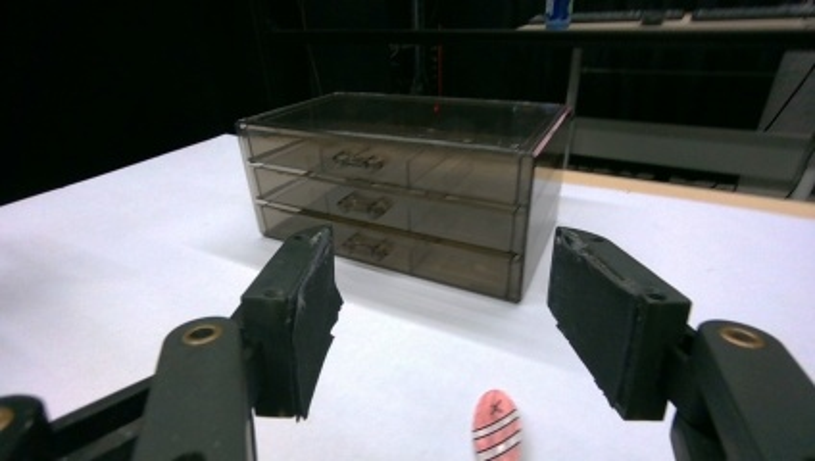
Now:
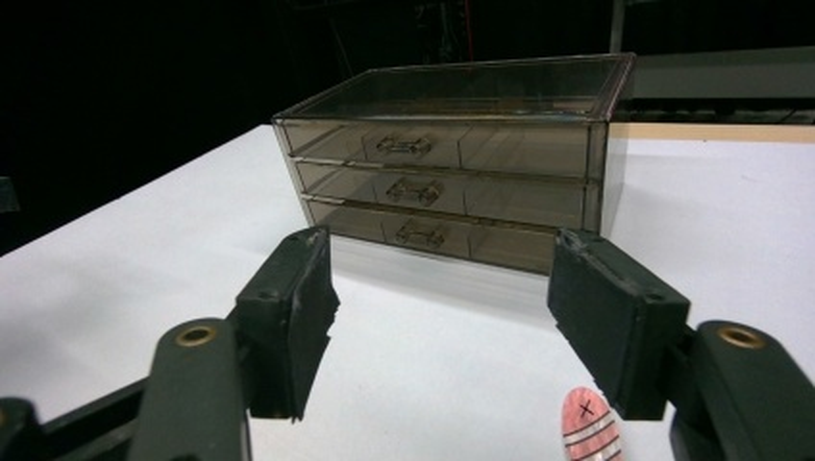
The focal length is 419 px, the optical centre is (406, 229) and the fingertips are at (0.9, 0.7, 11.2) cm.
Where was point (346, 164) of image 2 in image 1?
[303, 174]
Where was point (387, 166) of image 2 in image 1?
[341, 178]
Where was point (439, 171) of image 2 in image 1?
[389, 188]
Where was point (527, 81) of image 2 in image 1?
[476, 117]
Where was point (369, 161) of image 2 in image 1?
[325, 173]
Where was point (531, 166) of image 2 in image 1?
[470, 190]
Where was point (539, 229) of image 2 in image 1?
[474, 249]
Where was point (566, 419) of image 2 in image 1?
[477, 417]
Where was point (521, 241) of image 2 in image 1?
[459, 259]
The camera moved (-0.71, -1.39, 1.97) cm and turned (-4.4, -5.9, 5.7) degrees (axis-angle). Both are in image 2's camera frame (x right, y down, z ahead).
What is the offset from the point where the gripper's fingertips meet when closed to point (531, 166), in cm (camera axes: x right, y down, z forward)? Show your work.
In image 1: (470, 190)
Lens distortion: small
Corrected for the turn = (470, 190) rotated by (4.4, 5.9, -5.7) degrees = (510, 148)
Shift in x = 510 - 531 = -21 px
Pixels from centre = 510 - 406 = 104 px
Depth = (focal length * move right - pixels from centre * move ahead) / shift = (419 * (-0.71) - 104 * 1.97) / (-21) = (-297.49 - 204.88) / (-21) = -502.37 / (-21) = 23.9 cm
Right of the camera = (x - centre x) * depth / focal length = (531 - 406) * 23.9 / 419 = 7.1 cm
Down from the camera = (y - centre y) * depth / focal length = (166 - 229) * 23.9 / 419 = -3.6 cm
From the fingertips = (right, down, depth) - fingertips = (7.1, -3.6, 23.9) - (0.9, 0.7, 11.2) = (6.2, -4.3, 12.7) cm
Between the fingers? no
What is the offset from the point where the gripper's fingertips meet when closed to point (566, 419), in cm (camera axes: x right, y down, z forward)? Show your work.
In image 1: (477, 417)
Lens distortion: small
Corrected for the turn = (477, 417) rotated by (4.4, 5.9, -5.7) degrees = (536, 374)
Shift in y = 374 - 419 = -45 px
Pixels from centre = 374 - 229 = 145 px
Depth = (focal length * move down - pixels from centre * move ahead) / shift = (419 * (-1.39) - 145 * 1.97) / (-45) = (-582.41 - 285.65) / (-45) = -868.06 / (-45) = 19.3 cm
Right of the camera = (x - centre x) * depth / focal length = (566 - 406) * 19.3 / 419 = 7.4 cm
Down from the camera = (y - centre y) * depth / focal length = (419 - 229) * 19.3 / 419 = 8.8 cm
From the fingertips = (right, down, depth) - fingertips = (7.4, 8.8, 19.3) - (0.9, 0.7, 11.2) = (6.5, 8.1, 8.1) cm
Between the fingers? no
